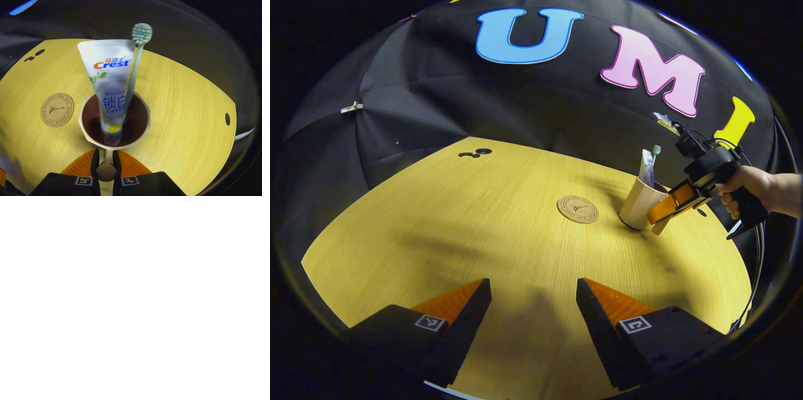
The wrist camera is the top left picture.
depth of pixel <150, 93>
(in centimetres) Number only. 23.9
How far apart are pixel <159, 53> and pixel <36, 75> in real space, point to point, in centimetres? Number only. 42.7
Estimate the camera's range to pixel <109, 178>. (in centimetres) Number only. 7.1
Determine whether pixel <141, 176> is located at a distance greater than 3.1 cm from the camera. yes
